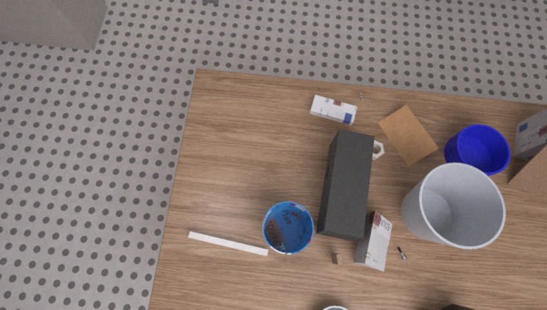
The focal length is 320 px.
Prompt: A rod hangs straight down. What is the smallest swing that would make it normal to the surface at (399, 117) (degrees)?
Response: 18°

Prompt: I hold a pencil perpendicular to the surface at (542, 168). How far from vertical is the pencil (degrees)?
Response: 57°

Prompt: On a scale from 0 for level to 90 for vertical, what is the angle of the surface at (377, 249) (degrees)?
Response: 52°

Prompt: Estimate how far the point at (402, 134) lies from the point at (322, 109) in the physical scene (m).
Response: 0.203 metres

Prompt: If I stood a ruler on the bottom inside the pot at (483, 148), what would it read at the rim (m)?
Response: 0.056 metres

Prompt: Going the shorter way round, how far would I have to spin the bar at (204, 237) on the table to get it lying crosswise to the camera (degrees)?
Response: 13°

